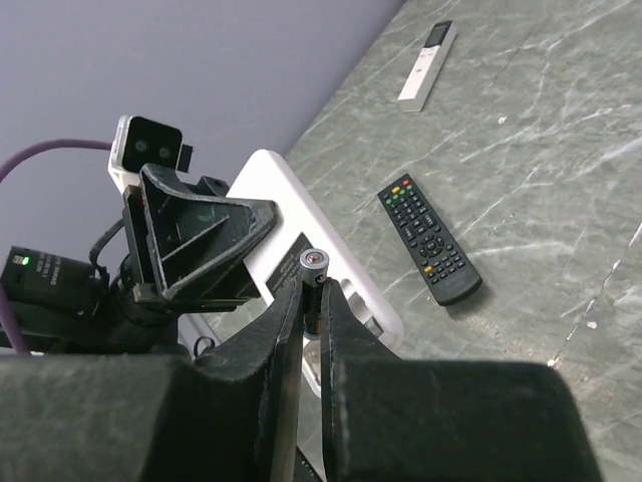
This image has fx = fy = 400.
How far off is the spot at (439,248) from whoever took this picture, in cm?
40.0 cm or so.
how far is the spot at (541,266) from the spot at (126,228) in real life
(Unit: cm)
About 34.4 cm, straight-line.
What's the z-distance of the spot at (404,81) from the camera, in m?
Maybe 0.604 m.
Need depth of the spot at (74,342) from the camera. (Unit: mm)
Roughly 285 mm from the viewpoint.
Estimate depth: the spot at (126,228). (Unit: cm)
Roughly 25.8 cm.
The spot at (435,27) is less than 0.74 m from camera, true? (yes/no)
Yes.
